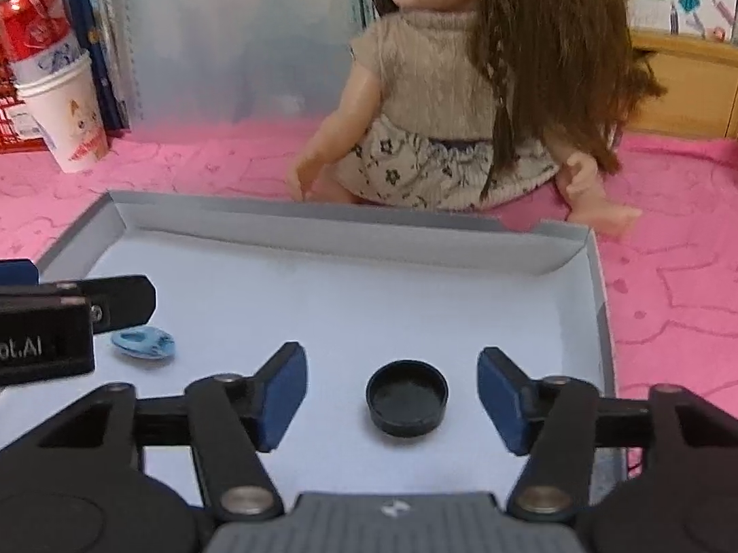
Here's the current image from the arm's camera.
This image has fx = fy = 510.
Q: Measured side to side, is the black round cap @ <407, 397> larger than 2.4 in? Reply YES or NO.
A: NO
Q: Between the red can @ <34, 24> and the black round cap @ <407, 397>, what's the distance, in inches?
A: 15.6 in
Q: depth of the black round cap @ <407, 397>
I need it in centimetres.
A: 20.7 cm
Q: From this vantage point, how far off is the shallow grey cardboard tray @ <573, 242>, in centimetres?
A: 24.9 cm
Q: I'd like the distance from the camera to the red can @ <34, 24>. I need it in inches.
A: 12.2 in
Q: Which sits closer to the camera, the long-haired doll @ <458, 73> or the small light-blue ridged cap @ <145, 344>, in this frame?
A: The small light-blue ridged cap
